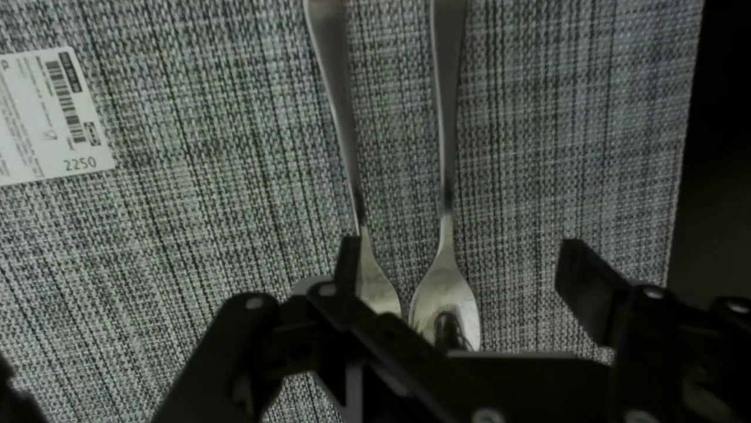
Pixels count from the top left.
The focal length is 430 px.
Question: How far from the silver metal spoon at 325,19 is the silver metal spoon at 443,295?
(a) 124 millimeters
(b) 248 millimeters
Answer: a

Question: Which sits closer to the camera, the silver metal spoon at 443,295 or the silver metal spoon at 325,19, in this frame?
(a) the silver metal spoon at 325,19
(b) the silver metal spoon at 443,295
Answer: a

